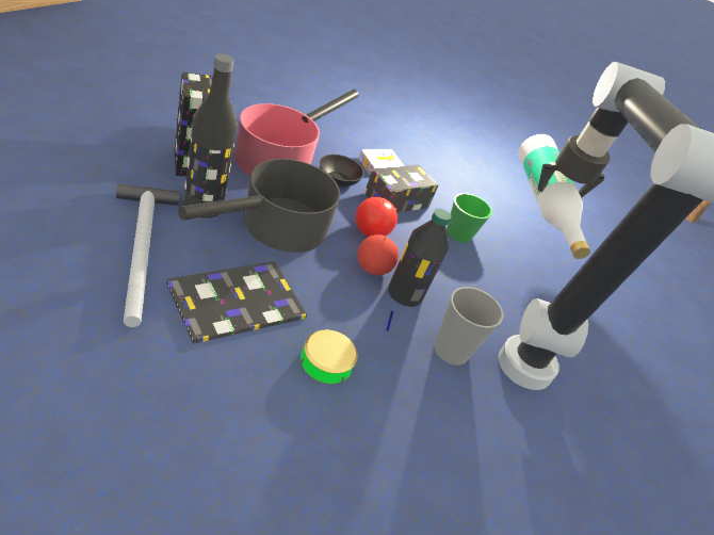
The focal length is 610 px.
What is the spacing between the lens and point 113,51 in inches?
59.14

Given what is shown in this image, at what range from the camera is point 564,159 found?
1112mm

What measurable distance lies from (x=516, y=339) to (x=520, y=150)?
427 mm

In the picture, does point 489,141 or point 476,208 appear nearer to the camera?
point 476,208

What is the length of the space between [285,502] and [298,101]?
108.7 cm

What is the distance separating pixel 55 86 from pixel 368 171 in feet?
2.348

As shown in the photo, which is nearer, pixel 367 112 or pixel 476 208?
pixel 476 208

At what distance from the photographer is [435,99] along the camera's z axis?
1.824m

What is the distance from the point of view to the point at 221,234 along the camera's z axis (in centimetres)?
111.3

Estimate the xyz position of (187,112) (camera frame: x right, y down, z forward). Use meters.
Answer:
(-0.314, -0.287, 1.115)

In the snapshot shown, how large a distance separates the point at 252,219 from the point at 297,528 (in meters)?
0.563

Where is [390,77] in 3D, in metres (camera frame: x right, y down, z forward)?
(0.102, -0.581, 1.856)

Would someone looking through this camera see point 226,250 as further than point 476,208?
No

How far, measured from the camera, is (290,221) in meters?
1.080

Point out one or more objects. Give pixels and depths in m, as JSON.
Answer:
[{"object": "bottle", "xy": [212, 140], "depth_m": 1.025}, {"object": "box", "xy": [378, 159], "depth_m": 1.419}, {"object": "cup", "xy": [465, 223], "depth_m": 1.268}, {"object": "pot", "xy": [280, 132], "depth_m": 1.376}]

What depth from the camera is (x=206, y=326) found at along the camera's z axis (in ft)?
3.066

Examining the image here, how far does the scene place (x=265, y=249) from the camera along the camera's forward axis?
111.7cm

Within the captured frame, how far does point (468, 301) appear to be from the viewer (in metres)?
1.035
